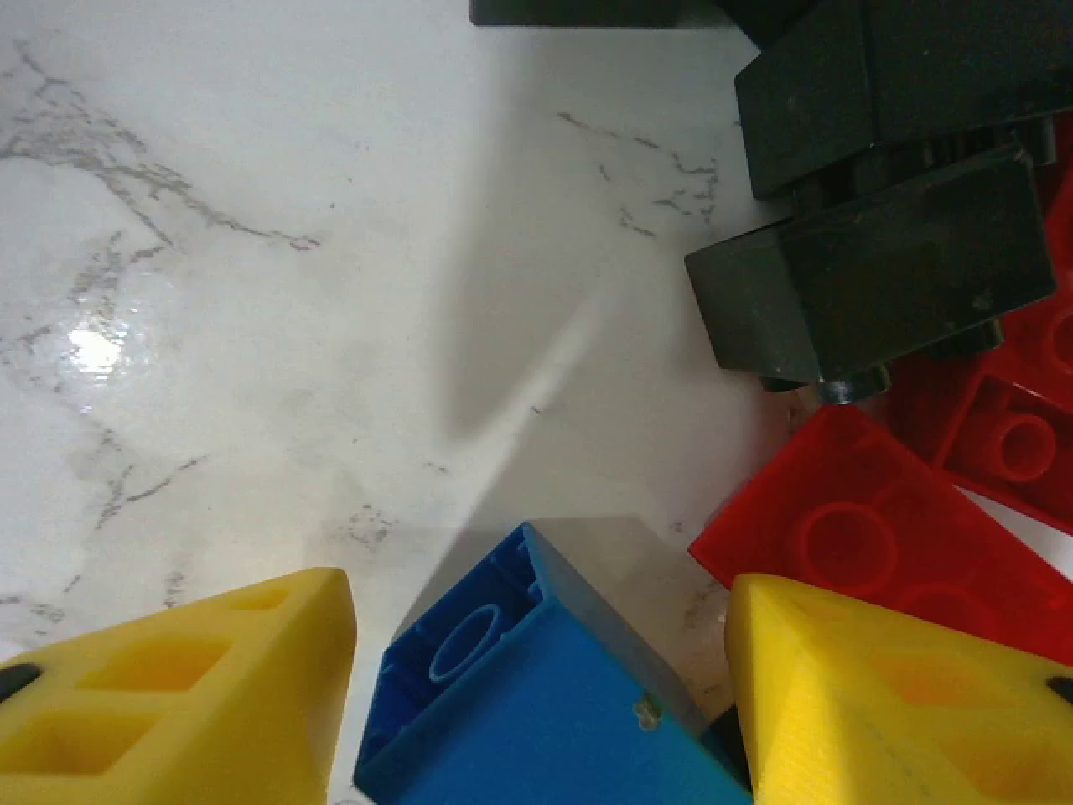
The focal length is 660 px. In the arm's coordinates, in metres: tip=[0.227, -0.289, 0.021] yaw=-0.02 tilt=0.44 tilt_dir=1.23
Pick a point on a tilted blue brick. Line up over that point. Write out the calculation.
Tilted blue brick: at (503, 711)
Spot straight below the gripper: (540, 604)
Offset right in the picture ≈ -0.008 m
Offset up in the picture ≈ -0.004 m
Picture right, in the arm's axes = (cos(yaw), sin(yaw)) = (cos(-0.02), sin(-0.02)) = (1.000, -0.020)
Picture up, in the arm's axes = (-sin(yaw), cos(yaw)) = (0.020, 1.000)
Move = offset right * picture right + offset up * picture up = -0.008 * (1.000, -0.020) + (-0.004) * (0.020, 1.000) = (-0.008, -0.004) m
New position = tip + move = (0.227, -0.289) + (-0.008, -0.004) = (0.219, -0.293) m
Length of the move = sqrt((-0.008)^2 + (-0.004)^2) = 0.009 m
Lined up already (within 0.02 m)? 0.009 < 0.02, so yes
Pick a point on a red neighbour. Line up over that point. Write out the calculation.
Red neighbour: at (855, 535)
Spot straight below the gripper: (540, 604)
Offset right in the picture ≈ 0.045 m
Offset up in the picture ≈ 0.010 m
Picture right, in the arm's axes = (cos(yaw), sin(yaw)) = (cos(-0.02), sin(-0.02)) = (1.000, -0.020)
Picture up, in the arm's axes = (-sin(yaw), cos(yaw)) = (0.020, 1.000)
Move = offset right * picture right + offset up * picture up = 0.045 * (1.000, -0.020) + 0.010 * (0.020, 1.000) = (0.045, 0.009) m
New position = tip + move = (0.227, -0.289) + (0.045, 0.009) = (0.272, -0.280) m
Length of the move = sqrt(0.045^2 + 0.009^2) = 0.046 m
Lined up already (within 0.02 m)? 0.046 >= 0.02, so no
